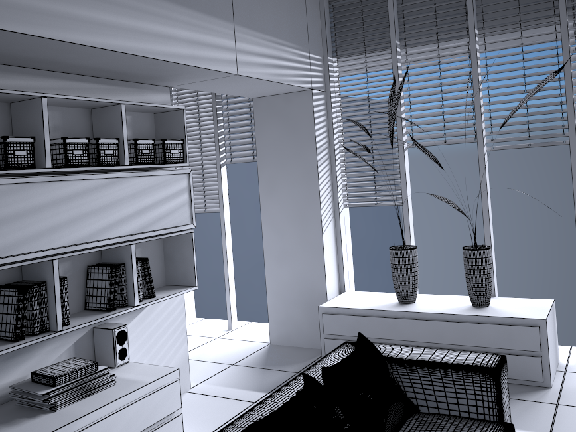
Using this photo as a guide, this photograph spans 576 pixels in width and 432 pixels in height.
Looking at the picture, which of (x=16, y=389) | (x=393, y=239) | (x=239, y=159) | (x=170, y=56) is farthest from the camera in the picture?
(x=393, y=239)

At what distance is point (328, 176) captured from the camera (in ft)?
16.8

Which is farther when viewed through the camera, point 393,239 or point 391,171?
point 393,239

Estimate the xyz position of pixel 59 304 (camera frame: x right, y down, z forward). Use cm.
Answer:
(-118, 46, 307)

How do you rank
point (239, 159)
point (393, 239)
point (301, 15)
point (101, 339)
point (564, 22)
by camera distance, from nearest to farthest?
1. point (101, 339)
2. point (564, 22)
3. point (301, 15)
4. point (239, 159)
5. point (393, 239)

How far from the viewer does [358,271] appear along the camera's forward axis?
1587 cm

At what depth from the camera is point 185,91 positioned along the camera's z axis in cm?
611

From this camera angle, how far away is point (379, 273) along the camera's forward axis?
54.7 feet

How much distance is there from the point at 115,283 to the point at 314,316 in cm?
212

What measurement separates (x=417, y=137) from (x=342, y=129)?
0.71m

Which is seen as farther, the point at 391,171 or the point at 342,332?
the point at 391,171

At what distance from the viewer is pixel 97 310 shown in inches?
136

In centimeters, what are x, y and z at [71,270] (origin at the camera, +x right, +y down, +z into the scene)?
(-127, 32, 346)

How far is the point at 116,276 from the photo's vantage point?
136 inches

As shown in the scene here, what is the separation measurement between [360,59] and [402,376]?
11.1 ft

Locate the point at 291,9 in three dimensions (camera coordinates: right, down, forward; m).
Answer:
(0.03, -1.67, 4.63)

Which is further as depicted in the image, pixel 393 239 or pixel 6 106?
pixel 393 239

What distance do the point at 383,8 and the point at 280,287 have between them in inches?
105

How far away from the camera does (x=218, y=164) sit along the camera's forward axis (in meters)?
5.82

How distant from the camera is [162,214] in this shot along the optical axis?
3.72 meters

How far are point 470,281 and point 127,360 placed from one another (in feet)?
7.98

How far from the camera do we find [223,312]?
12.0m

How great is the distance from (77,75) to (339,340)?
272 centimetres
